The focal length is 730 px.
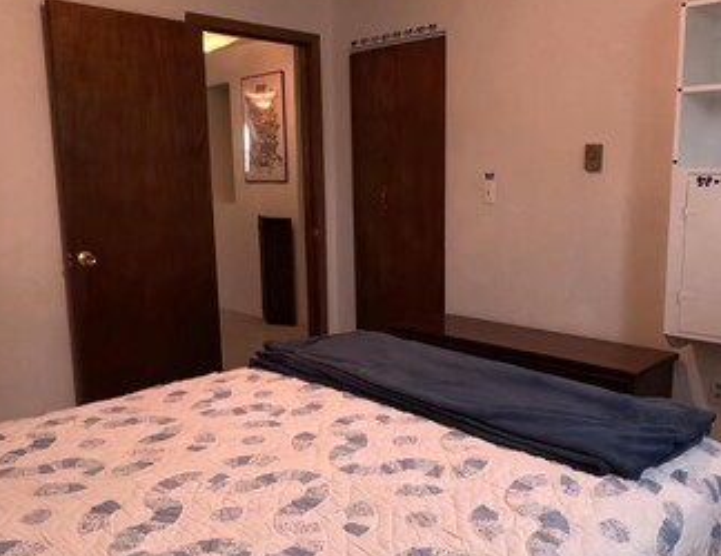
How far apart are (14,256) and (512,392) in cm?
239

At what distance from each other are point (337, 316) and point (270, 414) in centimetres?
263

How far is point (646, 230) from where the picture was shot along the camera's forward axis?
3.09 meters

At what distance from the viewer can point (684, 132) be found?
9.22 ft

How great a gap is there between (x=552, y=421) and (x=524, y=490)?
29 cm

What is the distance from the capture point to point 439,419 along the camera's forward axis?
6.21 ft

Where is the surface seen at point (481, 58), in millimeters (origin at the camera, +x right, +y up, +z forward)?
(603, 1062, 3654)

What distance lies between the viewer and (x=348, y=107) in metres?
4.39

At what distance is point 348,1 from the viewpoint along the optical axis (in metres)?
4.33

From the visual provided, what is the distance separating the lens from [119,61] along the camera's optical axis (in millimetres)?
3438

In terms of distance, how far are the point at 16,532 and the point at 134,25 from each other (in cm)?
268

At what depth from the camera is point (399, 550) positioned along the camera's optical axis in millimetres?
1240

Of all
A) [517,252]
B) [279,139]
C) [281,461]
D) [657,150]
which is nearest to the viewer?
[281,461]

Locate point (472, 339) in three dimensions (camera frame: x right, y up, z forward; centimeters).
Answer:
(52, -29, 330)

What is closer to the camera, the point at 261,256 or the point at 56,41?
the point at 56,41

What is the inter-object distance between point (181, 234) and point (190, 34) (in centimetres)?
96

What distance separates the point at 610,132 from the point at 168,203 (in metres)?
2.08

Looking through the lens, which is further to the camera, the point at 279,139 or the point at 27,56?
the point at 279,139

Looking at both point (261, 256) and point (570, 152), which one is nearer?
point (570, 152)

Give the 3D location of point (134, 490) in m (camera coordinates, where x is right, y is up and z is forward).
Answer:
(-0.47, -0.45, 1.52)

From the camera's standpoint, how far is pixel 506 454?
165 centimetres

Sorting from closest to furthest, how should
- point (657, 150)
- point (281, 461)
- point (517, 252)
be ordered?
point (281, 461) → point (657, 150) → point (517, 252)

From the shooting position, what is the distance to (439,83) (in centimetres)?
387
